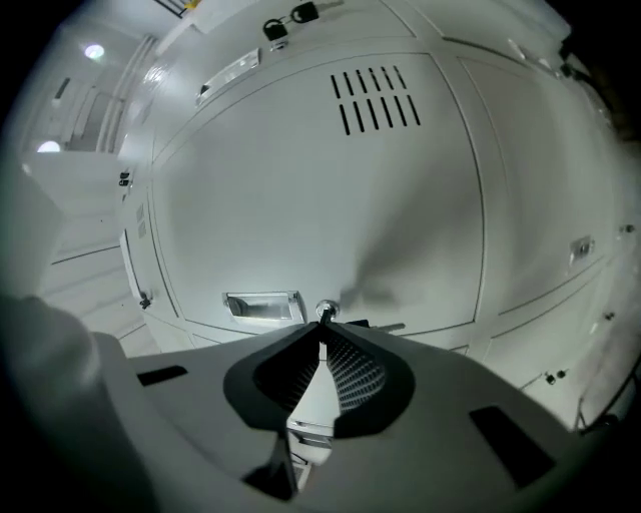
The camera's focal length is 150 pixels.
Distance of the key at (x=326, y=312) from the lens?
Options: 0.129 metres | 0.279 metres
0.129 metres
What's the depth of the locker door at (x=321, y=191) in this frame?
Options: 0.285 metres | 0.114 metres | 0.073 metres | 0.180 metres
0.114 metres
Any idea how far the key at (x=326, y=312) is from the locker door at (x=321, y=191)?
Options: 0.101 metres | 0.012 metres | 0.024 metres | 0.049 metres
0.101 metres
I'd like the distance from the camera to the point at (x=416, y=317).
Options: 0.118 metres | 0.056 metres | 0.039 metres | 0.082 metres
0.118 metres
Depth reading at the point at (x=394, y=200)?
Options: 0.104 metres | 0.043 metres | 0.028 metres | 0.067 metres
0.104 metres
